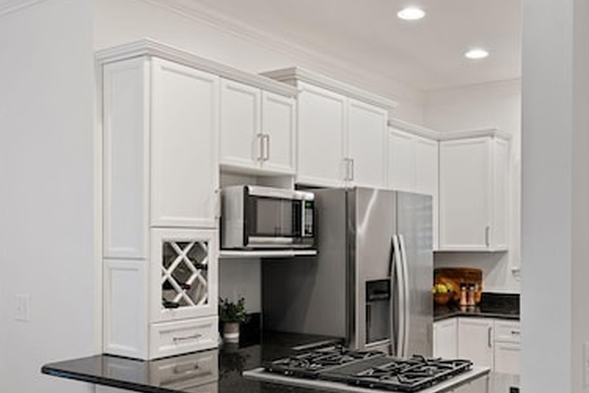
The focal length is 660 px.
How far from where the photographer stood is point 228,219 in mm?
3316

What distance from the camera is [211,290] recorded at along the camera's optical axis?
327 centimetres

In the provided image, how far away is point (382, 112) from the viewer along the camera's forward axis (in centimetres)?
456

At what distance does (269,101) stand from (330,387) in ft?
5.69

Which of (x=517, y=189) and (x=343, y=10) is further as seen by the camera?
(x=517, y=189)

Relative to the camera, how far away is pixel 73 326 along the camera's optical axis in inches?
129

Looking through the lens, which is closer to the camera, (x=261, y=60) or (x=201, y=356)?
(x=201, y=356)

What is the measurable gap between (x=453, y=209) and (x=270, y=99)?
2.26 m

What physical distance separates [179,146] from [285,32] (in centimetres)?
145

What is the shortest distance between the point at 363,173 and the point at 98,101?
1.79 m

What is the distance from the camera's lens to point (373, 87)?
524cm

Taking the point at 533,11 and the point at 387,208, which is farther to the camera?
the point at 387,208

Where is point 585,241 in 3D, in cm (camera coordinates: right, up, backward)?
(90, -14, -196)

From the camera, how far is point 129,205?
308 cm

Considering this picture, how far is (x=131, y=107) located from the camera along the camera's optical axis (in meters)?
3.09

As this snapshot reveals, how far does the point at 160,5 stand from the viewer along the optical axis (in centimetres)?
358

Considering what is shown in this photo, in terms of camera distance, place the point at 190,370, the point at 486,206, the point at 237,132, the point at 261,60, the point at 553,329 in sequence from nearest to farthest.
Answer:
1. the point at 553,329
2. the point at 190,370
3. the point at 237,132
4. the point at 261,60
5. the point at 486,206

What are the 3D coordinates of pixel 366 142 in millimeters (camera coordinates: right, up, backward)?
(480, 356, -4381)

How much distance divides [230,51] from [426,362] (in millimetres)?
2190

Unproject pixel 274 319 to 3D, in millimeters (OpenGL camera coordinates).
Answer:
(-119, -740, -3980)

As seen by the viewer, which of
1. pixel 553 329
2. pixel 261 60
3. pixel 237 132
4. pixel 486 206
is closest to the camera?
pixel 553 329

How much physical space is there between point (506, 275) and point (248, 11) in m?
3.02

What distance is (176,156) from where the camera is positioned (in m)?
3.12
